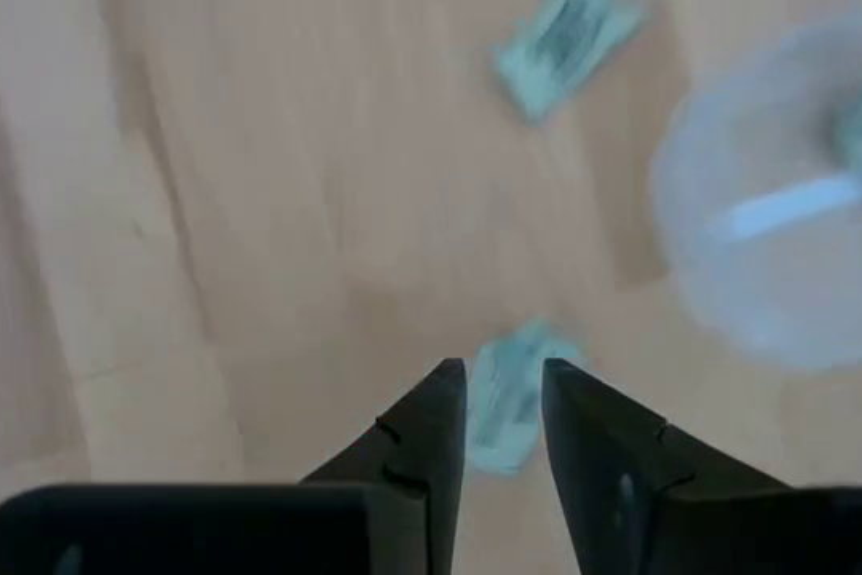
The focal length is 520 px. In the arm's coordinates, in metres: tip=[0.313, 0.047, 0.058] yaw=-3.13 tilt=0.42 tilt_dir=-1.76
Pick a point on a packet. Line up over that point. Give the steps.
Packet: at (514, 406)
Spot straight below the gripper: (467, 356)
Gap right in the picture ≈ 0.016 m
Gap up in the picture ≈ -0.017 m
Picture right, in the arm's axes = (cos(yaw), sin(yaw)) = (cos(-3.13), sin(-3.13)) = (-1.000, -0.012)
Picture up, in the arm's axes = (-sin(yaw), cos(yaw)) = (0.012, -1.000)
Move = gap right × picture right + gap up × picture up = 0.016 × (-1.000, -0.012) + (-0.017) × (0.012, -1.000) = (-0.016, 0.017) m
Goal = tip + move = (0.313, 0.047) + (-0.016, 0.017) = (0.297, 0.064) m
Length of the move = √((-0.016)² + 0.017²) = 0.023 m
Already lined up (within 0.02 m)? 0.023 ≥ 0.02, so no
